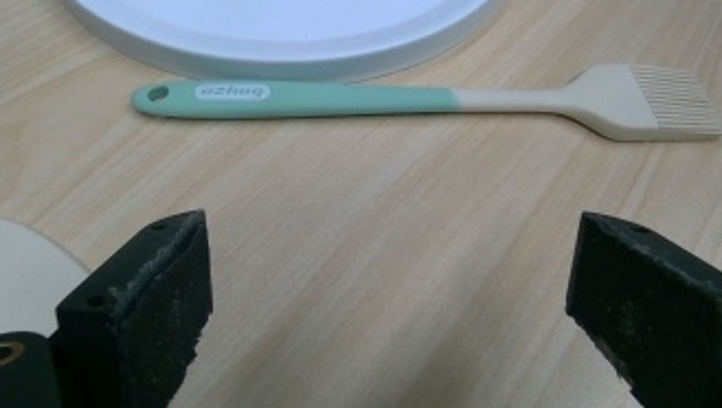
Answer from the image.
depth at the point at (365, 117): 0.17 meters
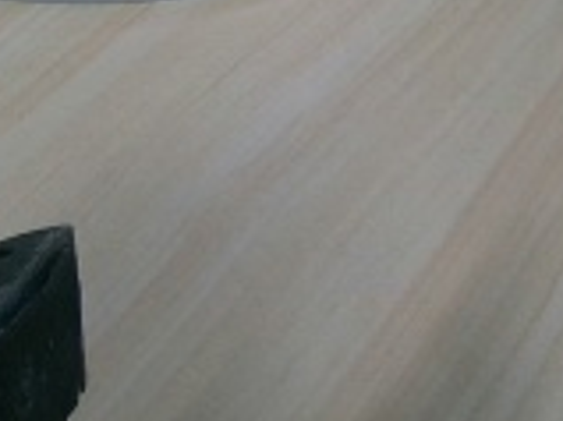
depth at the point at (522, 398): 0.14 meters
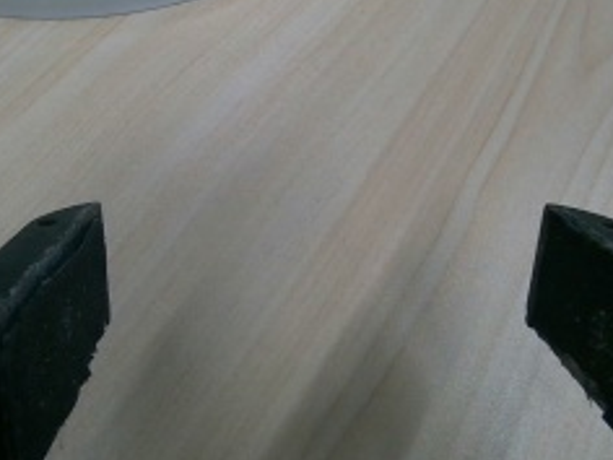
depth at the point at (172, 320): 0.13 meters
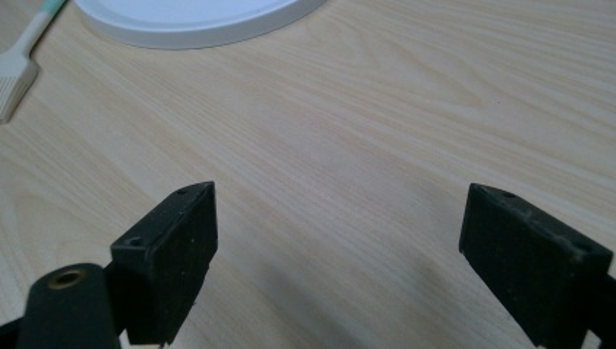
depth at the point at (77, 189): 0.14 meters
